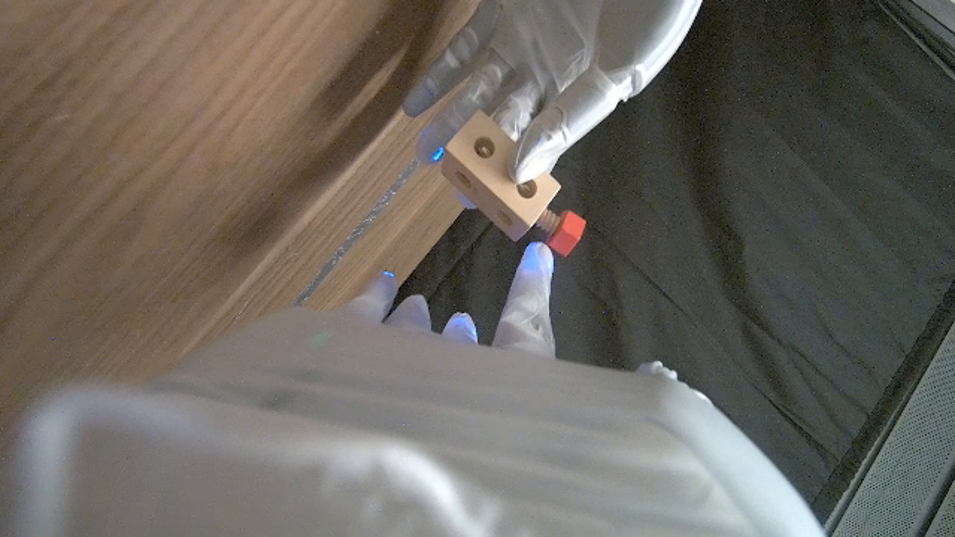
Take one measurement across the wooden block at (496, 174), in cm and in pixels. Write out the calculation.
Physical size ≈ 5.9 cm
Edge pixels: (455, 136), (539, 215)
Size in pixels = √((539 − 455)² + (215 − 136)²) = 115 px
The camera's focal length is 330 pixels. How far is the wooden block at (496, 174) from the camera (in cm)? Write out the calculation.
Depth = focal length × physical size ÷ size in pixels = 330 × 5.9 ÷ 115 = 16.9 cm
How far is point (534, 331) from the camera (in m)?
0.122
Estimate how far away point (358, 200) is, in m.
0.315
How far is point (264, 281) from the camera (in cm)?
27.7
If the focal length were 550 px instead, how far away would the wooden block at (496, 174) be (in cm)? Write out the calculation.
Depth = focal length × physical size ÷ size in pixels = 550 × 5.9 ÷ 115 = 28.2 cm
